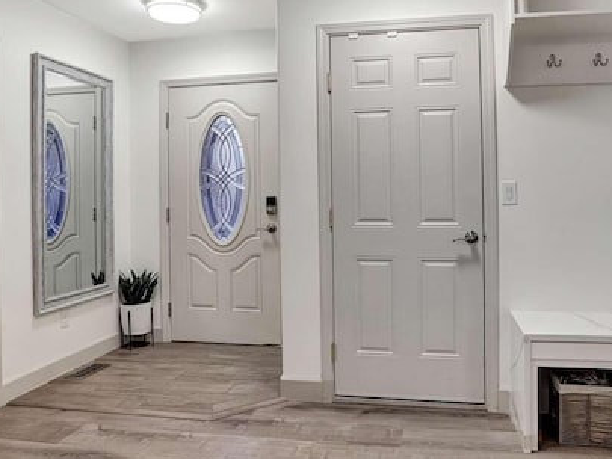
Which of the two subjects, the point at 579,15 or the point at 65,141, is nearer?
the point at 579,15

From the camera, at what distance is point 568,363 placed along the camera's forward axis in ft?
8.65

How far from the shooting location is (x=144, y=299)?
4590 millimetres

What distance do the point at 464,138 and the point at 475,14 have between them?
657mm

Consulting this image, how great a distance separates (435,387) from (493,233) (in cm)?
88

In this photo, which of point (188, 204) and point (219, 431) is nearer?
point (219, 431)

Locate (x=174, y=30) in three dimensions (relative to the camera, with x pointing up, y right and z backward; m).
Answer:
(1.50, -0.99, -4.37)

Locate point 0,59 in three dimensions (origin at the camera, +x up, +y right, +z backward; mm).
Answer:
(956, -1717, -3251)

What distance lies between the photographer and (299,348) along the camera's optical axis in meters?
3.36

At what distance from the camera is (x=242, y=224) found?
15.1 ft

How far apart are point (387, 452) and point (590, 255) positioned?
1.42 meters

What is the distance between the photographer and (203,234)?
4650mm

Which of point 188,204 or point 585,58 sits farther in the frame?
point 188,204

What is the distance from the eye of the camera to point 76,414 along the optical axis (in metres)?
3.19

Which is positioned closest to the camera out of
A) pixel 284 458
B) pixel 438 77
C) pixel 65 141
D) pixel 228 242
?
pixel 284 458

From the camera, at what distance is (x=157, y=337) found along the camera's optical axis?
4755 mm

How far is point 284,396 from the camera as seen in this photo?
3.38 metres

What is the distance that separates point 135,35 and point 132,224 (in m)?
1.48

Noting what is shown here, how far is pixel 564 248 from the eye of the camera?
10.0 feet

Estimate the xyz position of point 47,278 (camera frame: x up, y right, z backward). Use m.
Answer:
(-0.31, -1.62, -3.72)

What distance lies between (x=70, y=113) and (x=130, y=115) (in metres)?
0.78

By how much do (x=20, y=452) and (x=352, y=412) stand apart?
5.28ft

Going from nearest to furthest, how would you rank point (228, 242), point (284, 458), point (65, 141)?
1. point (284, 458)
2. point (65, 141)
3. point (228, 242)
